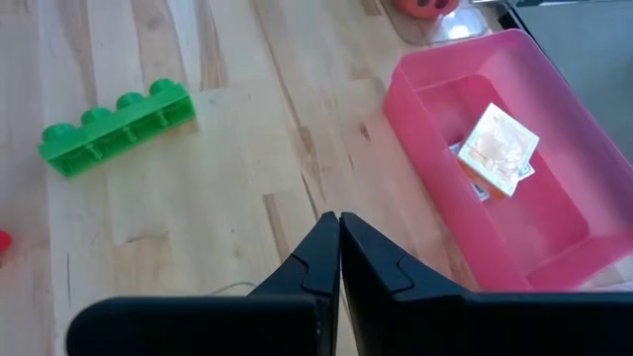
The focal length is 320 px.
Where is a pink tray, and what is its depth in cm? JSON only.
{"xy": [539, 238], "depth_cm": 34.7}
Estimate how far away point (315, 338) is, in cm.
3.6
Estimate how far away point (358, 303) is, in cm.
8.3
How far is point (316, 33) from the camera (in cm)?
40.2
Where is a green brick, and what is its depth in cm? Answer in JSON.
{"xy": [75, 147], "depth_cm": 26.5}
